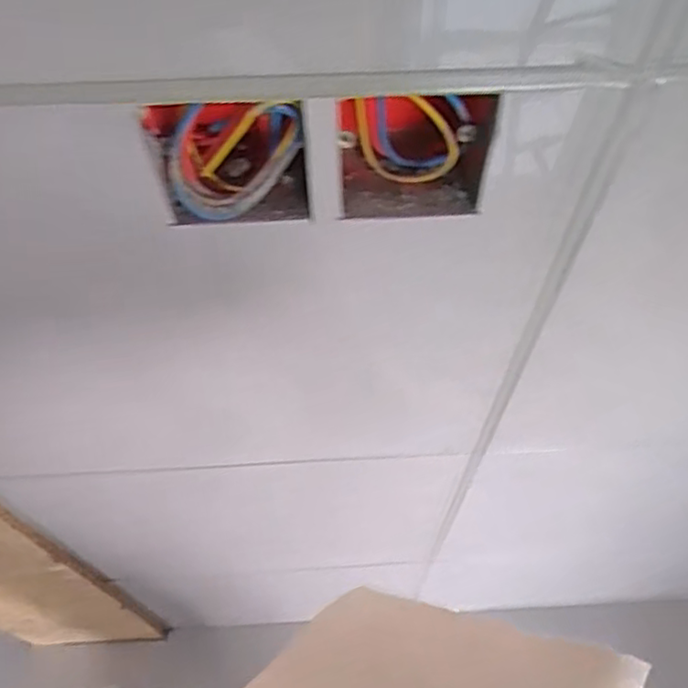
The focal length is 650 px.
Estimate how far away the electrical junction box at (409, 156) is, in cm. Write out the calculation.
Endpoints: (337, 126), (496, 126)
Actual size ~ 7.9 cm
Apparent size = 496 - 337 = 159 px
Depth = focal length * actual size / apparent size = 650 * 7.9 / 159 = 32.3 cm
